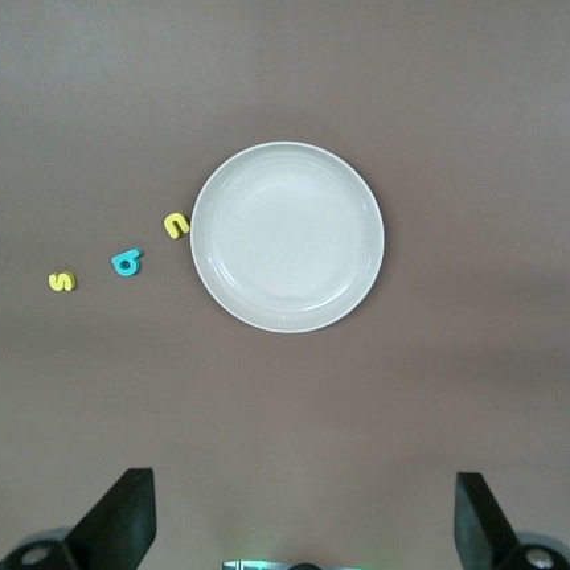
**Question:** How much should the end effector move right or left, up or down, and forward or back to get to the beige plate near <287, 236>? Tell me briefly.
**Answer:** Estimate: 4.5 centimetres left, 8.0 centimetres up and 39.4 centimetres forward.

